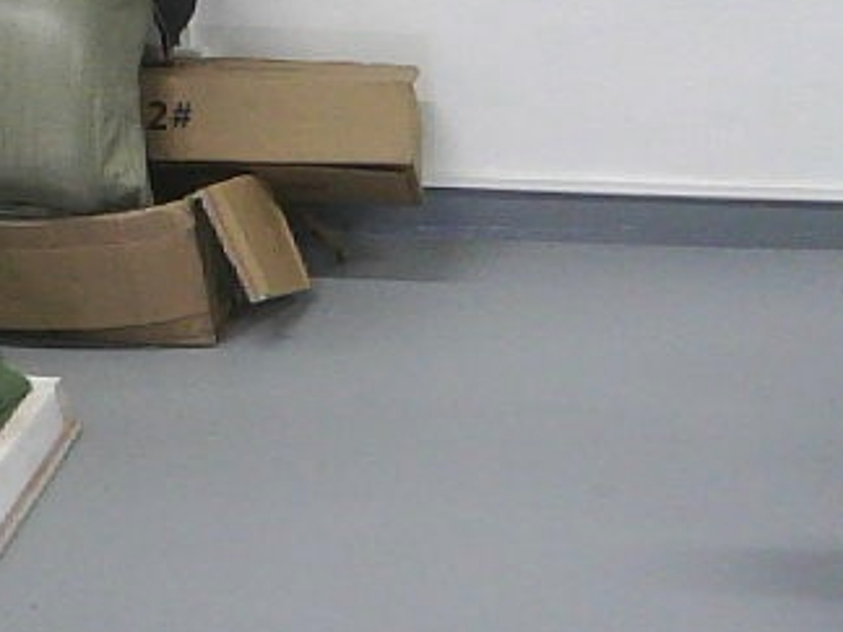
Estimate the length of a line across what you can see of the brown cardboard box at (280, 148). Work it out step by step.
Physical size ≈ 25.2 cm
Edges: (279, 198), (282, 61)
Size in the image = √((282 − 279)² + (198 − 61)²) = 137 px
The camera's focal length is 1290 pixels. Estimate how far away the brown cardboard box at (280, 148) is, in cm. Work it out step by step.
Depth = focal length × physical size ÷ size in the image = 1290 × 25.2 ÷ 137 = 237.3 cm
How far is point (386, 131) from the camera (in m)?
2.311
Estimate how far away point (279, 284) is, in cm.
227.6
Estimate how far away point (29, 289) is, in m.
2.165
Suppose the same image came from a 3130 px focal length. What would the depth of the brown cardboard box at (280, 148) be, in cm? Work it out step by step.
Depth = focal length × physical size ÷ size in the image = 3130 × 25.2 ÷ 137 = 575.7 cm
